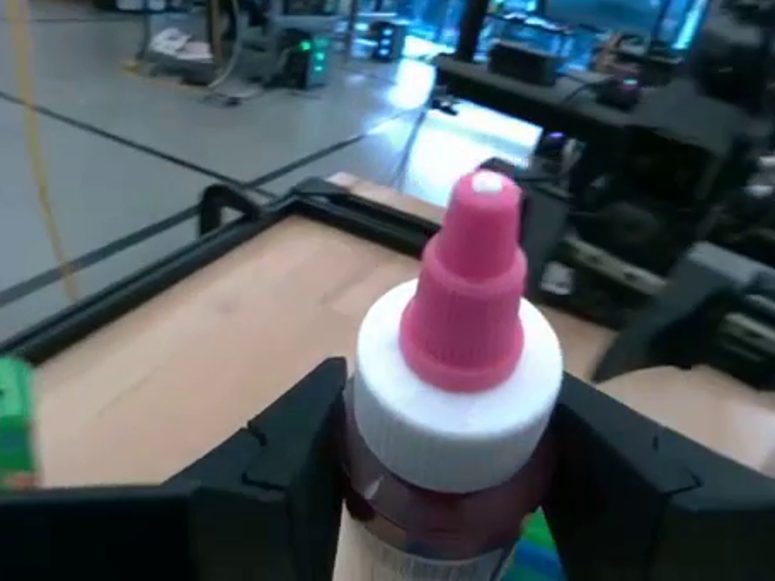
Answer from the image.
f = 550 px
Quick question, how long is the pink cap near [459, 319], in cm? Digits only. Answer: 2.8
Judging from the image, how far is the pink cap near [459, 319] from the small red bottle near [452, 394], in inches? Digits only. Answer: 0.4
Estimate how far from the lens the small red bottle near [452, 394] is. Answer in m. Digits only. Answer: 0.073
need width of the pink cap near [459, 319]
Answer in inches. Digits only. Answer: 0.5
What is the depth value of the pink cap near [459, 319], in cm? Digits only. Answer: 6.9
